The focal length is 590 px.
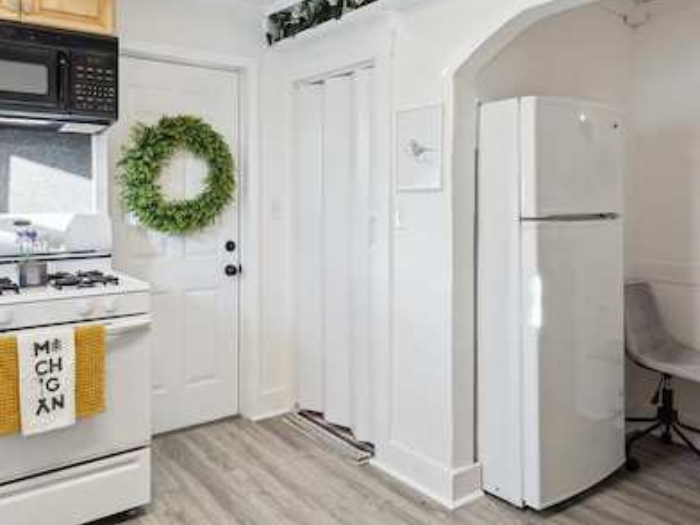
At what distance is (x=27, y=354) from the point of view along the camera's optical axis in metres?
2.15

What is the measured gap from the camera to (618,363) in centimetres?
288

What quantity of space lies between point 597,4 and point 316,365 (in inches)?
103

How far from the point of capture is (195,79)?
10.9ft

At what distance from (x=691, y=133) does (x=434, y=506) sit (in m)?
2.46

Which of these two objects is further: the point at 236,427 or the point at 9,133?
the point at 236,427

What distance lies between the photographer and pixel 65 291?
91.0 inches

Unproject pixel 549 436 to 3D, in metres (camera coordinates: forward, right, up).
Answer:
(2.58, 0.84, -0.73)

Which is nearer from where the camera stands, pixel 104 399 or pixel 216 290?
pixel 104 399

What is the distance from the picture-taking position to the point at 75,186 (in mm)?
2917

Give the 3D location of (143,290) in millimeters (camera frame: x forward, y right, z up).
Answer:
(2466, -875, -114)

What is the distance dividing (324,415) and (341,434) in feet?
0.72

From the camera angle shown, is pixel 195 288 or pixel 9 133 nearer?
pixel 9 133

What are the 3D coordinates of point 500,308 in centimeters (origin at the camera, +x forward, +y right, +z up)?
(264, 66, -20)

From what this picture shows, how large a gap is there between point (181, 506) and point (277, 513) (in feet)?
1.41

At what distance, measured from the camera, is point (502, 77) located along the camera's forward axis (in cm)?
275

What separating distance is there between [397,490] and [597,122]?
6.27 ft

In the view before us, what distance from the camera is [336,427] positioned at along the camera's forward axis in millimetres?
3512

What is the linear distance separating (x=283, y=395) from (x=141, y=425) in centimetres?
132

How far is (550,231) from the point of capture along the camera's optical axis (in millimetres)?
2511

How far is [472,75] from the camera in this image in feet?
8.56
